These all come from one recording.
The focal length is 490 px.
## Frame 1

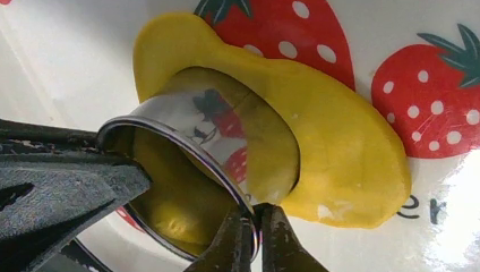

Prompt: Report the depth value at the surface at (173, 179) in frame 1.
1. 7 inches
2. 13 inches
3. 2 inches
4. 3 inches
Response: 1

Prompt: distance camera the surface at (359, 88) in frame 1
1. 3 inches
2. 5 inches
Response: 2

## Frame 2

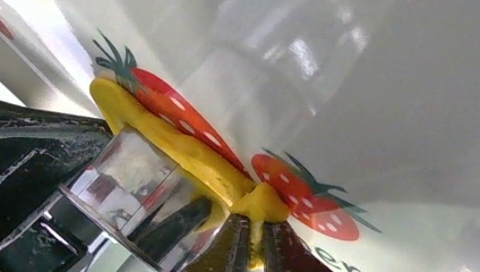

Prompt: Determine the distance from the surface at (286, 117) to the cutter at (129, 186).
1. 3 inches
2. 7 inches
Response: 1

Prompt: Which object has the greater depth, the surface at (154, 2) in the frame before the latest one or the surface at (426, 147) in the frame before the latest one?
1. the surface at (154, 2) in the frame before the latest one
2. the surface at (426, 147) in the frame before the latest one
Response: 1

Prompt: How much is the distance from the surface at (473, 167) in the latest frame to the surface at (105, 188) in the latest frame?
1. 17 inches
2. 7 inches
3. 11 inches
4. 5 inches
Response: 4

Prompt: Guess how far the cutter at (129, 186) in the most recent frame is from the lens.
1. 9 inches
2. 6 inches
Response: 2

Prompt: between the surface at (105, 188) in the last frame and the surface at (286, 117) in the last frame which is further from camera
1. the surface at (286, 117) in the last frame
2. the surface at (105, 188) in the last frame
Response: 2

